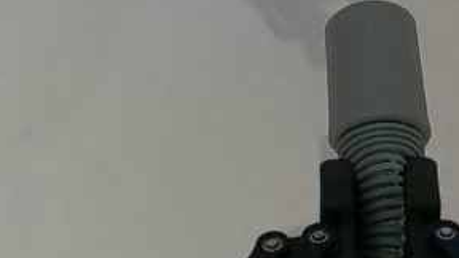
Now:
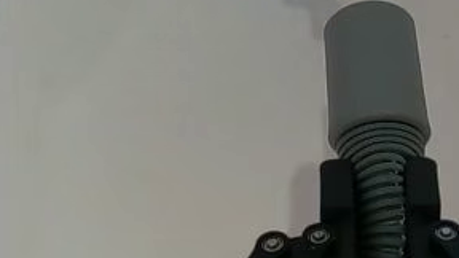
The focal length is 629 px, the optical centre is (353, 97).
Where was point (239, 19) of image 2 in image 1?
[227, 60]
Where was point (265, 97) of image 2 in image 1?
[257, 134]
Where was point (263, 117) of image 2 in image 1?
[257, 153]
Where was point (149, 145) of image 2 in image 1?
[144, 187]
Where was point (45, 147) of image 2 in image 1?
[38, 195]
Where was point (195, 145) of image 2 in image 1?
[190, 185]
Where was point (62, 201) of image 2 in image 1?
[58, 248]
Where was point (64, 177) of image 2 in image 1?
[59, 224]
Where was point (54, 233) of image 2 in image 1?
out of view
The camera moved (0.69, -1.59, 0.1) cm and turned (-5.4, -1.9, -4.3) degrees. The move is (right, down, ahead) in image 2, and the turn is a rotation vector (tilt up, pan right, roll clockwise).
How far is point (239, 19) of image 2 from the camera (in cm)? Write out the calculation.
Match in image 1: (227, 60)
Lens distortion: small
Corrected for the turn = (227, 60) rotated by (5.4, 1.9, 4.3) degrees = (253, -8)
Disparity in y = -8 - 19 = -27 px
Pixels from centre = -8 - 97 = -105 px
Depth = (focal length * move down - pixels from centre * move ahead) / disparity = (629 * (-1.59) - (-105) * 0.1) / (-27) = (-1000.11 - (-10.5)) / (-27) = -989.61 / (-27) = 36.7 cm
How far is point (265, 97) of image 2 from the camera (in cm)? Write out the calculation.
Match in image 1: (257, 134)
Lens distortion: small
Corrected for the turn = (257, 134) rotated by (5.4, 1.9, 4.3) degrees = (278, 68)
Disparity in y = 68 - 97 = -29 px
Pixels from centre = 68 - 97 = -29 px
Depth = (focal length * move down - pixels from centre * move ahead) / disparity = (629 * (-1.59) - (-29) * 0.1) / (-29) = (-1000.11 - (-2.9)) / (-29) = -997.21 / (-29) = 34.4 cm
